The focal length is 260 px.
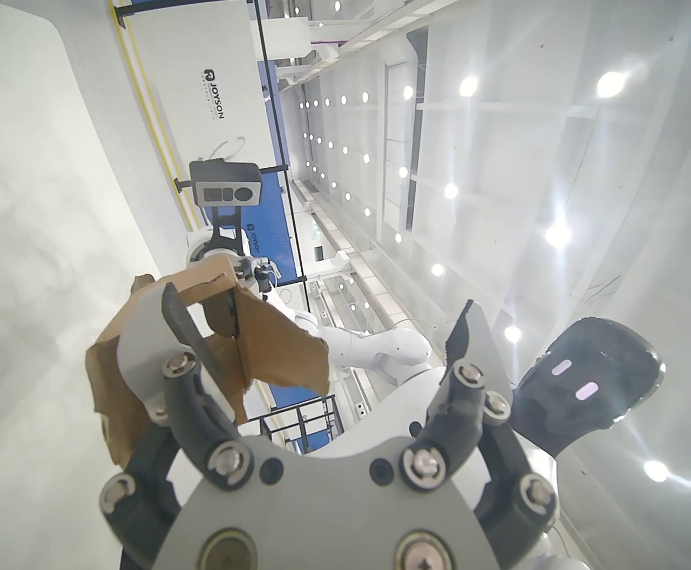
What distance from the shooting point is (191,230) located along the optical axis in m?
2.817

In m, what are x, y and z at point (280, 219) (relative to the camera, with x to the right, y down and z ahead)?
(-0.595, -0.845, 3.113)

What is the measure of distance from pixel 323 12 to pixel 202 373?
24.966ft

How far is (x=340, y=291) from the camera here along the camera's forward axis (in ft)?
24.222

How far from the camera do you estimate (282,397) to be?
420.6 centimetres

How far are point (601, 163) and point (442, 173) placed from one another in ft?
7.578

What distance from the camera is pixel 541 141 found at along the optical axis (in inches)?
126.65

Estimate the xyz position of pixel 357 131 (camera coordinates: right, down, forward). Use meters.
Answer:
(0.685, -4.047, 6.486)

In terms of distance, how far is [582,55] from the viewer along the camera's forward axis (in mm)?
2554

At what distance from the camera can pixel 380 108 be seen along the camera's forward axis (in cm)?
543.9

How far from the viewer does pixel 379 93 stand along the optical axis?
5367mm

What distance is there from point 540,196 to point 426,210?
2110mm

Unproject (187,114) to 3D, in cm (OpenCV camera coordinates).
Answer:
(-134.2, -164.8, 232.4)

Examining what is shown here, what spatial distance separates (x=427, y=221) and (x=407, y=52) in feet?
10.260

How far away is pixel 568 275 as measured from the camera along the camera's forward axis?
11.160 feet

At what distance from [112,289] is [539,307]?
4.953 metres

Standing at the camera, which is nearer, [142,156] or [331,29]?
[142,156]

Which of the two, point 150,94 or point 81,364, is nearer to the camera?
point 81,364

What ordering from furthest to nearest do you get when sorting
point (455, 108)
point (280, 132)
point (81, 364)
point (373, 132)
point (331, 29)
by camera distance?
point (373, 132)
point (331, 29)
point (455, 108)
point (280, 132)
point (81, 364)

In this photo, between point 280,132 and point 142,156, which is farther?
point 280,132

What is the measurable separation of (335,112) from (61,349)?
8337mm

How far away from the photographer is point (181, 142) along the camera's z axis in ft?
8.009

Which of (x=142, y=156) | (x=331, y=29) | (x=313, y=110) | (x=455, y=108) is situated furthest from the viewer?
(x=313, y=110)
